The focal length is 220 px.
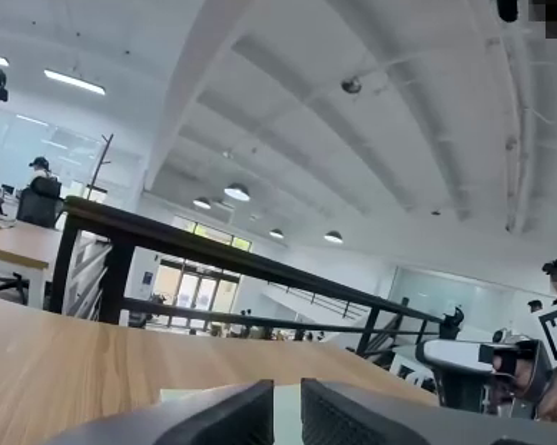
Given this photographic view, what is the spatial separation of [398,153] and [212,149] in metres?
4.288

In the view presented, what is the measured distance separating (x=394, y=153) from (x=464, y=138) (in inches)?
54.48

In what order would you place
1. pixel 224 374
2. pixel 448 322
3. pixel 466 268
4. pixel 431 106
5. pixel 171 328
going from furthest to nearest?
pixel 171 328, pixel 466 268, pixel 431 106, pixel 448 322, pixel 224 374

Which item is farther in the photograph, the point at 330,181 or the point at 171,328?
the point at 171,328

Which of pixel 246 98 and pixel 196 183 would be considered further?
pixel 196 183

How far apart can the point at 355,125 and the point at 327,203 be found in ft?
11.506

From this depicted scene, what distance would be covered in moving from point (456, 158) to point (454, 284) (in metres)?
3.579

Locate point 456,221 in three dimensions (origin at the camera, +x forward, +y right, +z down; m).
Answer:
(4.737, 4.585, -0.250)

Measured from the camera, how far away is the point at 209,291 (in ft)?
27.141

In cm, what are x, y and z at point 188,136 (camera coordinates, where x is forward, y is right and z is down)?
(525.1, -220.6, -217.8)

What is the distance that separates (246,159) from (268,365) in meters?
5.837

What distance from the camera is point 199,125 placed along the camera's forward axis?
189.83 inches

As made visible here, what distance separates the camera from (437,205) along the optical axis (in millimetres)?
4808

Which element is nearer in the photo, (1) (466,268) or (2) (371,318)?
(2) (371,318)

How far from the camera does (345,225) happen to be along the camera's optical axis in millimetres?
7132

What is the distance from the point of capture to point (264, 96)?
147.08 inches

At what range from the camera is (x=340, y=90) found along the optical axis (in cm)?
310.5

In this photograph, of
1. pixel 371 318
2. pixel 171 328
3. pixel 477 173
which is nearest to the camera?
pixel 371 318

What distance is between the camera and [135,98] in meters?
3.882

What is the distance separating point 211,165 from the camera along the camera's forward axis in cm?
645.0

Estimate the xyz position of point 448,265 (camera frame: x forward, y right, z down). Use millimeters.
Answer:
(4561, 4339, 906)

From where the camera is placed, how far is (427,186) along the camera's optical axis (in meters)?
4.398

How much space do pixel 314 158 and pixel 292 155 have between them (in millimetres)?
514
